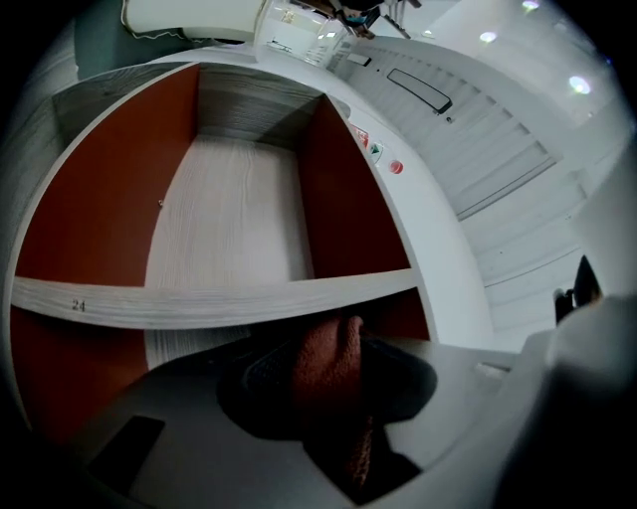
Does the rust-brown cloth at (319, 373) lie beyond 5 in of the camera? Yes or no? No
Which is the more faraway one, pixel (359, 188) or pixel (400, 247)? Pixel (359, 188)
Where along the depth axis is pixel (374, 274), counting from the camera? 2.6 in
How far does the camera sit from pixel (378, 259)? 4.2 in
